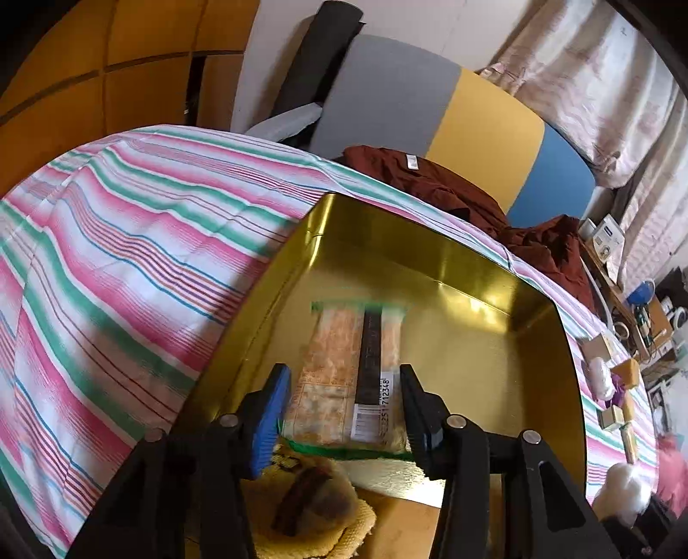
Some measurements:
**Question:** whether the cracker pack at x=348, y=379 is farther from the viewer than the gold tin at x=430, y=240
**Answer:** Nope

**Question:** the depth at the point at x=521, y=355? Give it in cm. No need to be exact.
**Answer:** Its depth is about 23 centimetres.

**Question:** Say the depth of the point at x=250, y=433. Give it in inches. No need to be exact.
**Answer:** It's 3 inches away.

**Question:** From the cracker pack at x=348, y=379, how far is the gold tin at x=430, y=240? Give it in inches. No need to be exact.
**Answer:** Roughly 7 inches.

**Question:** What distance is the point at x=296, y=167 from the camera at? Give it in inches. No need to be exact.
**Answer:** Approximately 13 inches.

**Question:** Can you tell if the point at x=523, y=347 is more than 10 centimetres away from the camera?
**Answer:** Yep

